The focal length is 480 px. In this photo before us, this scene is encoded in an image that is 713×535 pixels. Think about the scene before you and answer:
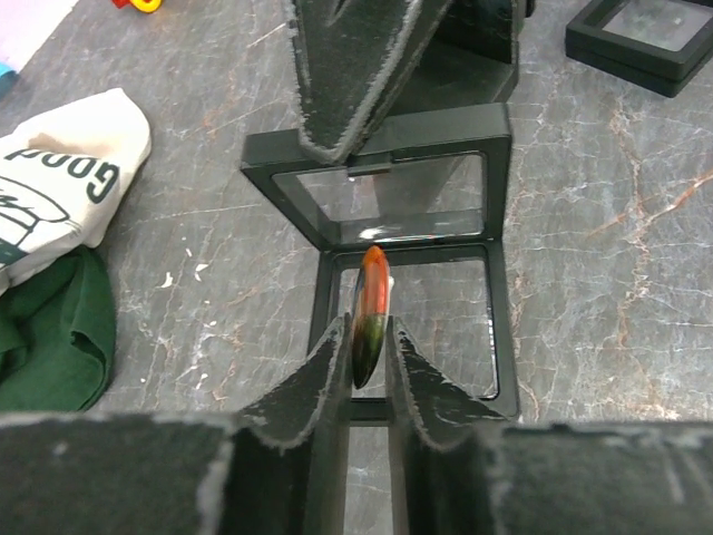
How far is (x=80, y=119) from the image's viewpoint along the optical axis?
372 mm

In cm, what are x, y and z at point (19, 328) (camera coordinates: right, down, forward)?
(-23.0, 4.2, 33.6)

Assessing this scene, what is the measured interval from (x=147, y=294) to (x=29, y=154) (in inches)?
4.11

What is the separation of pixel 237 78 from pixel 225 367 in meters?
0.234

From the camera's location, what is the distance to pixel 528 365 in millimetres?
215

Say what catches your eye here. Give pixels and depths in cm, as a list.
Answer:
- brooch [373, 288]: 14.3 cm

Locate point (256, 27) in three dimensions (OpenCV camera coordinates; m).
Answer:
(-0.083, -0.201, 0.406)

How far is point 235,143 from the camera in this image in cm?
35.0

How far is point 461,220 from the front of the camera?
0.157 m

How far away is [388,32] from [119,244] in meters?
0.294

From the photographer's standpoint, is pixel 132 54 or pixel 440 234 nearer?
pixel 440 234

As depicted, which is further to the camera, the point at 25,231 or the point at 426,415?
the point at 25,231

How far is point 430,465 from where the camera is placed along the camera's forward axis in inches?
1.73

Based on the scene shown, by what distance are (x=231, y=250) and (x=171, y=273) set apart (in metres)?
0.045

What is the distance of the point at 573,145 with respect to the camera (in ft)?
0.836

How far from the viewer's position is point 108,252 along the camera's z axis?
1.137 feet

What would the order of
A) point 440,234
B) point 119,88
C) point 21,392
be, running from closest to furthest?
point 440,234, point 21,392, point 119,88

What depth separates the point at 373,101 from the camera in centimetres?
11.3
